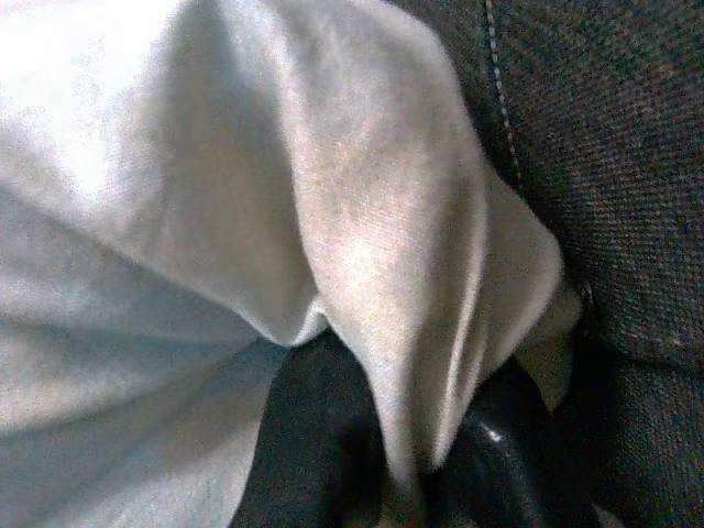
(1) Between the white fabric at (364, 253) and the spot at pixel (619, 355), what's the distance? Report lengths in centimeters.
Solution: roughly 5.6 cm
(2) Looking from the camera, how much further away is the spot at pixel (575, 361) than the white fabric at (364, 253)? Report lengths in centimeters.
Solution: Looks like 3.2 cm.
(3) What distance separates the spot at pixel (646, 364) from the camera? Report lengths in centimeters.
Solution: 8.0 cm from the camera.
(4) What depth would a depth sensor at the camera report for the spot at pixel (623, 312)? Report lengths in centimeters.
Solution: Roughly 7.7 cm from the viewpoint.
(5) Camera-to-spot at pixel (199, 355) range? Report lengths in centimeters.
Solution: Roughly 7.7 cm from the viewpoint.
